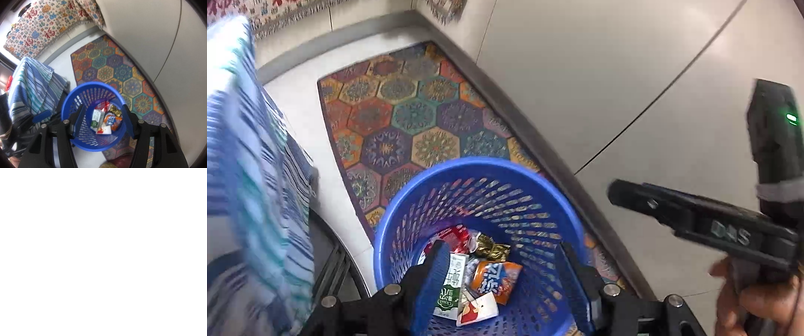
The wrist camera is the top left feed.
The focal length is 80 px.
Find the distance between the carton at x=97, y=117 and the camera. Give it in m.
It's roughly 0.40 meters from the lens.
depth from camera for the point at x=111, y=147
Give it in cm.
The camera is 19 centimeters from the point at x=111, y=147.
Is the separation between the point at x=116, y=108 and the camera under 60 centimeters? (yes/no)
yes
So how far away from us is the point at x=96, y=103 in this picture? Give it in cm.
Maybe 47 centimeters.
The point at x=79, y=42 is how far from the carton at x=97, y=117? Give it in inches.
Looks like 35 inches.
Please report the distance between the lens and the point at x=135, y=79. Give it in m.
About 0.50 meters.
